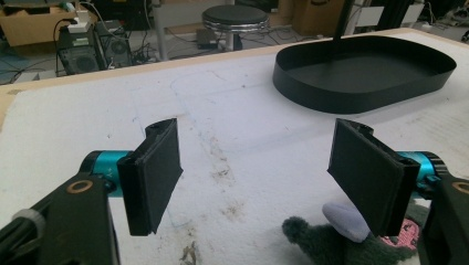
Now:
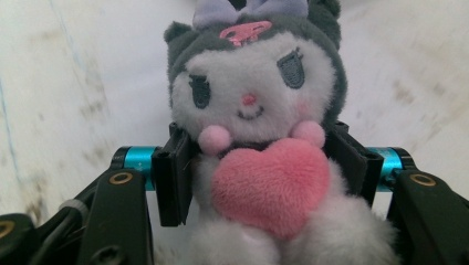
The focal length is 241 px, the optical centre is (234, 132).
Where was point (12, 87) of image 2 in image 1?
hidden
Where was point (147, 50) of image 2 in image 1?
[253, 132]
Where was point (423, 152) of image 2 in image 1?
out of view
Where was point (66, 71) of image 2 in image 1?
[195, 143]
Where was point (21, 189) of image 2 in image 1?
[177, 233]
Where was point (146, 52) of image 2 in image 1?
[253, 133]
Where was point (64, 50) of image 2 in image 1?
[190, 128]
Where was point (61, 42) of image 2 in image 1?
[187, 122]
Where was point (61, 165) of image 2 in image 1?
[204, 216]
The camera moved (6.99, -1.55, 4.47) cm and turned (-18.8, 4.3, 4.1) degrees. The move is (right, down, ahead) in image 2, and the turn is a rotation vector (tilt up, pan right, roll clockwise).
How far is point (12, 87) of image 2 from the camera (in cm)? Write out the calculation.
In image 1: hidden, so can't triangulate
Depth by eye: about 17.3 cm
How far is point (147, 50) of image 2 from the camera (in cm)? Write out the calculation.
In image 1: (253, 132)
Lens distortion: small
Corrected for the turn = (253, 132) rotated by (18.8, -4.3, -4.1) degrees = (232, 49)
Disparity in x = 232 - 147 = 85 px
Pixels from centre = 232 - 234 = -2 px
Depth = (focal length * move right - pixels from centre * move ahead) / disparity = (241 * 6.99 - (-2) * 4.47) / 85 = (1684.59 - (-8.94)) / 85 = 1693.53 / 85 = 19.9 cm
